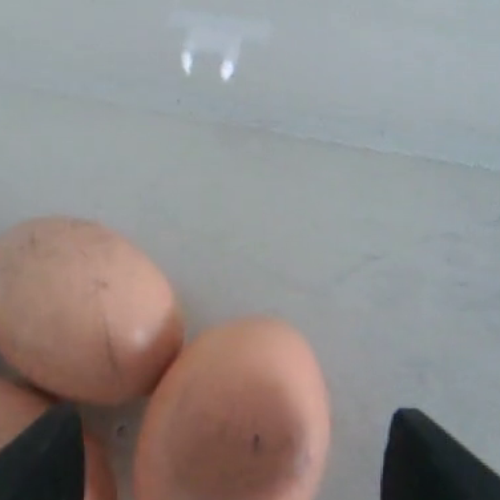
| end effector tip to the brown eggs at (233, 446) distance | 1.2 cm. |
